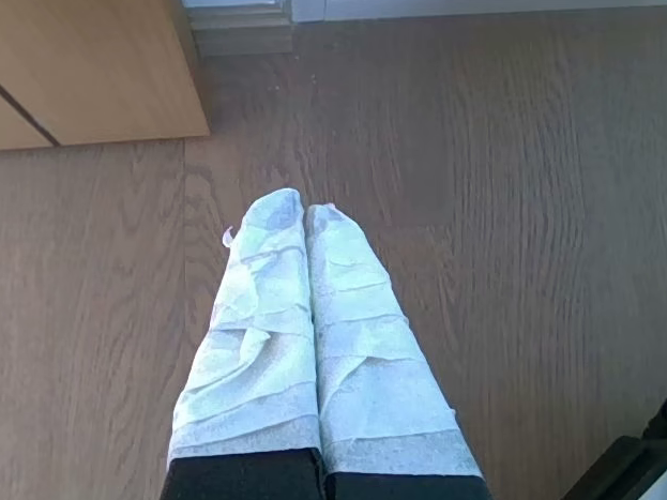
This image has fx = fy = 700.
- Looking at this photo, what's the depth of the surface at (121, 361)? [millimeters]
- 666 mm
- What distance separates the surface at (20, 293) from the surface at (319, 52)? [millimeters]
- 396 mm
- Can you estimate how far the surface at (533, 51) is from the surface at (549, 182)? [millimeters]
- 139 mm
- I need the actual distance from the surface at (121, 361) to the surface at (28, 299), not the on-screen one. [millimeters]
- 114 mm
